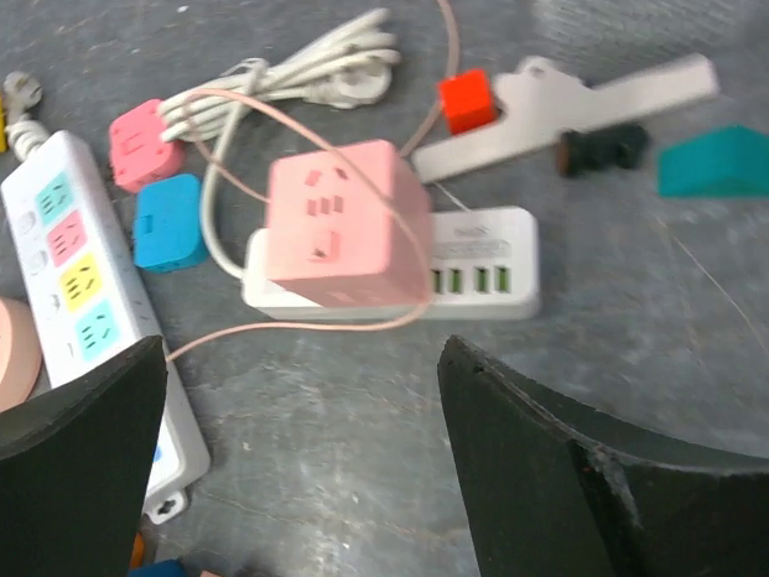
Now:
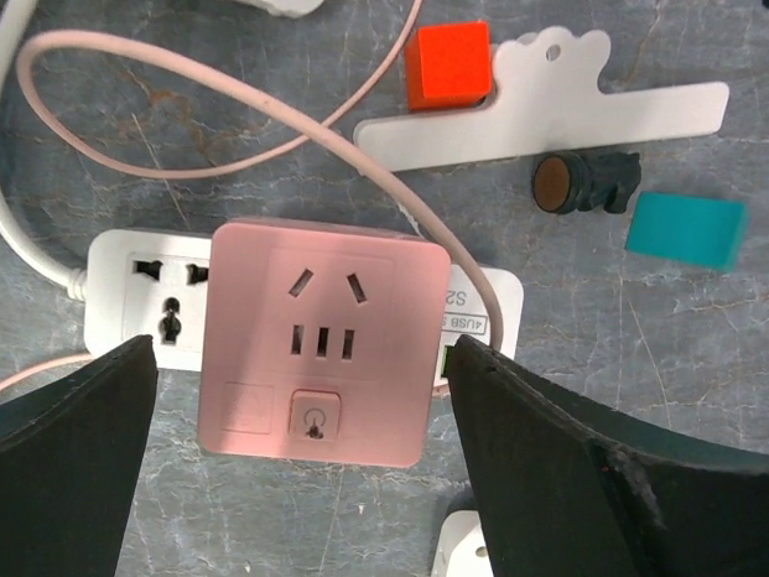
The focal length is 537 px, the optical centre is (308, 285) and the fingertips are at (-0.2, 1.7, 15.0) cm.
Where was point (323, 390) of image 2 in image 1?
[329, 233]
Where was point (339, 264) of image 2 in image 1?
[329, 165]
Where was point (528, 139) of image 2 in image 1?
[542, 133]
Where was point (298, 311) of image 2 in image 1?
[312, 192]
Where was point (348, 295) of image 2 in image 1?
[337, 177]
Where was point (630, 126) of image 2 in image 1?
[627, 105]
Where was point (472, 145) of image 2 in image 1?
[499, 146]
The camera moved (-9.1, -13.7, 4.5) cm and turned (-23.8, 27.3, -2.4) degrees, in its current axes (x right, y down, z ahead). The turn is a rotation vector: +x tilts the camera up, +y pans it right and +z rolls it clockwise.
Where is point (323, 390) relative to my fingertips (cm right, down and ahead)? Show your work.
In image 1: (329, 233)
Lens distortion: small
With the camera's turn undone = (329, 233) rotated by (23.8, -27.3, 2.4) degrees = (43, -48)
Parallax in y = -48 - 390 = -438 px
Pixels from centre = -48 - 285 = -333 px
Depth = (focal length * move down - pixels from centre * move ahead) / parallax = (537 * (-13.7) - (-333) * 4.5) / (-438) = (-7356.9 - (-1498.5)) / (-438) = -5858.4 / (-438) = 13.4 cm
Right of the camera = (x - centre x) * depth / focal length = (323 - 308) * 13.4 / 537 = 0.4 cm
Down from the camera = (y - centre y) * depth / focal length = (390 - 285) * 13.4 / 537 = 2.6 cm
Offset = (right, down, depth) - fingertips = (0.4, 2.6, 13.4) - (-0.2, 1.7, 15.0) = (0.6, 0.9, -1.6) cm
Between the fingers? yes
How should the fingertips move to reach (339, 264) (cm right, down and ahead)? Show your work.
In image 1: (329, 165)
Lens distortion: small
With the camera's turn undone = (329, 165) rotated by (23.8, -27.3, 2.4) degrees = (38, -154)
Parallax in y = -154 - 264 = -418 px
Pixels from centre = -154 - 285 = -439 px
Depth = (focal length * move down - pixels from centre * move ahead) / parallax = (537 * (-13.7) - (-439) * 4.5) / (-418) = (-7356.9 - (-1975.5)) / (-418) = -5381.4 / (-418) = 12.9 cm
Right of the camera = (x - centre x) * depth / focal length = (339 - 308) * 12.9 / 537 = 0.7 cm
Down from the camera = (y - centre y) * depth / focal length = (264 - 285) * 12.9 / 537 = -0.5 cm
Offset = (right, down, depth) - fingertips = (0.7, -0.5, 12.9) - (-0.2, 1.7, 15.0) = (0.9, -2.2, -2.1) cm
Between the fingers? no
